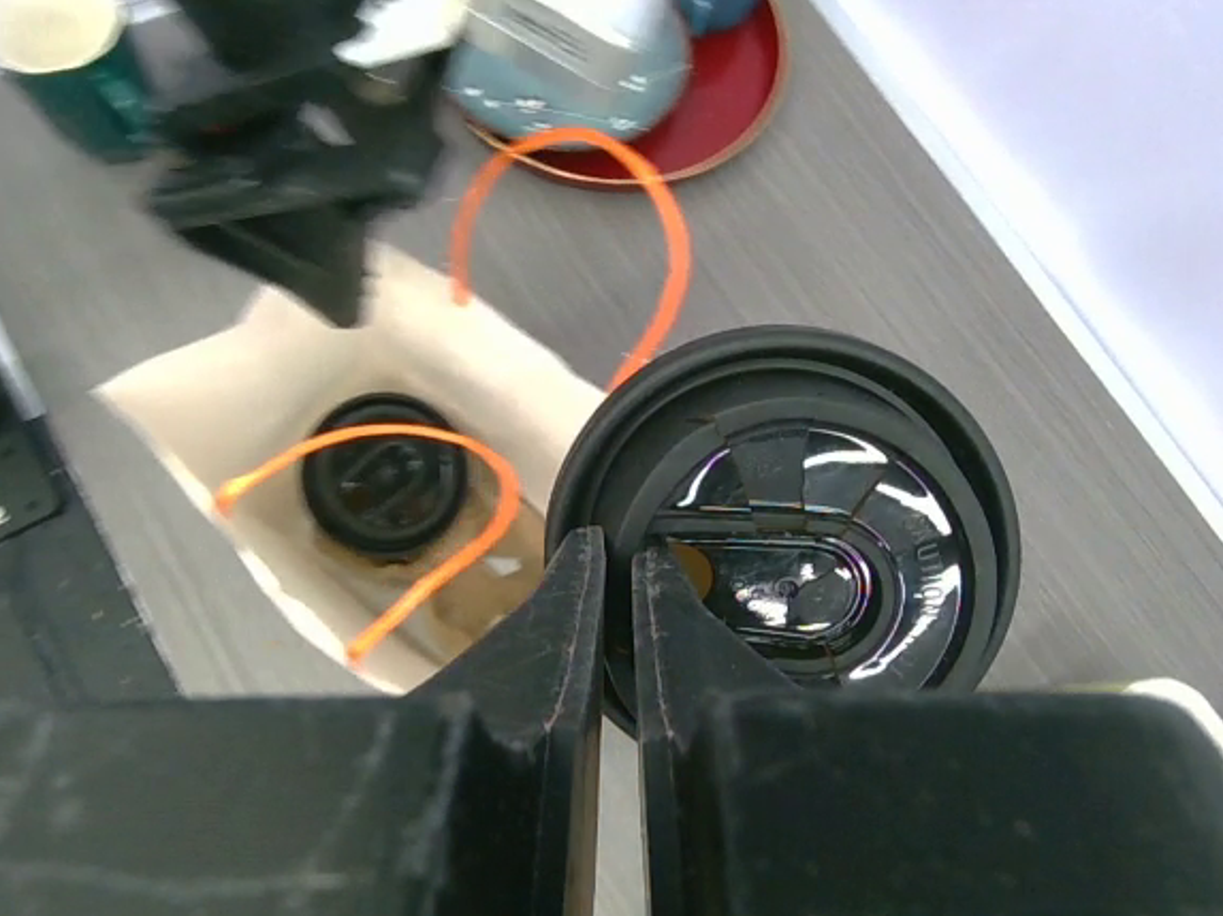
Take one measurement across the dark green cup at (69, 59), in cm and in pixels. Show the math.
True span ~ 8.5 cm
Edge pixels: (30, 99), (125, 4)
Span in pixels = sqrt((125 - 30)**2 + (99 - 4)**2) = 134 px
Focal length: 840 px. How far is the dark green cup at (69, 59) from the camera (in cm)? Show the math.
Distance = focal length * true span / span in pixels = 840 * 8.5 / 134 = 53.3 cm
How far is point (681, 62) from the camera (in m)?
0.676
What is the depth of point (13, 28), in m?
0.505
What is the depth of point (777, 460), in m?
0.140
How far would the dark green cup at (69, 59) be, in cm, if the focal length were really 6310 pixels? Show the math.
Distance = focal length * true span / span in pixels = 6310 * 8.5 / 134 = 400.3 cm
